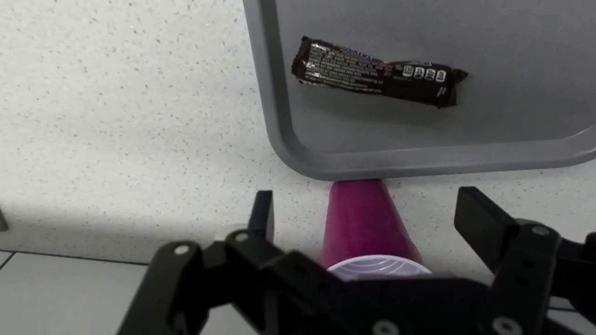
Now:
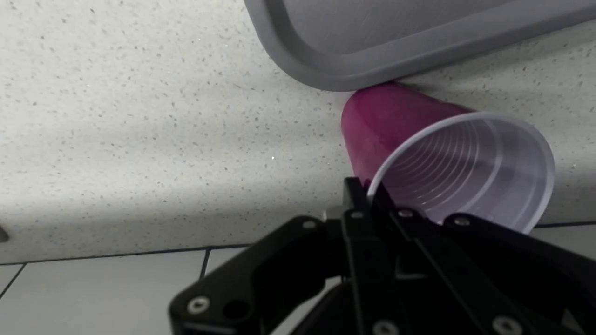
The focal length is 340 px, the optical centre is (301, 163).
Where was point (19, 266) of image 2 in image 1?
[9, 254]
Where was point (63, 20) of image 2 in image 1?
[120, 86]
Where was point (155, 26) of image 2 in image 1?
[190, 105]
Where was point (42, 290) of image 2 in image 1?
[29, 280]
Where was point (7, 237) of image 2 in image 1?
[7, 228]
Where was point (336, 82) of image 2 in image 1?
[316, 172]
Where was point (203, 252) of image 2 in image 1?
hidden
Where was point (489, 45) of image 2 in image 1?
[426, 171]
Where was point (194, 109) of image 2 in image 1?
[203, 164]
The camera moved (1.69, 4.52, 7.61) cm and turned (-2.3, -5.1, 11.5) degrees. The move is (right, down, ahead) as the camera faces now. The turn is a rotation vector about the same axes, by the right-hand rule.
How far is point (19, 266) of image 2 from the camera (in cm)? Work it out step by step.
Match in image 1: (9, 254)
Lens distortion: small
Without the rotation = (9, 254) rotated by (2.3, 5.1, -11.5) degrees = (81, 283)
Shift in x = 81 − 19 = 62 px
Pixels from centre = 81 − 301 = -220 px
Depth = (focal length × move right − pixels from centre × move ahead) / shift = (340 × 1.69 − (-220) × 7.61) / 62 = (574.6 − (-1674.2)) / 62 = 2248.8 / 62 = 36.3 cm
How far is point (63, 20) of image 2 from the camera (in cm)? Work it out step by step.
Match in image 1: (120, 86)
Lens distortion: small
Without the rotation = (120, 86) rotated by (2.3, 5.1, -11.5) degrees = (143, 109)
Shift in y = 109 − 20 = 89 px
Pixels from centre = 109 − 163 = -54 px
Depth = (focal length × move down − pixels from centre × move ahead) / shift = (340 × 4.52 − (-54) × 7.61) / 89 = (1536.8 − (-410.94)) / 89 = 1947.74 / 89 = 21.9 cm
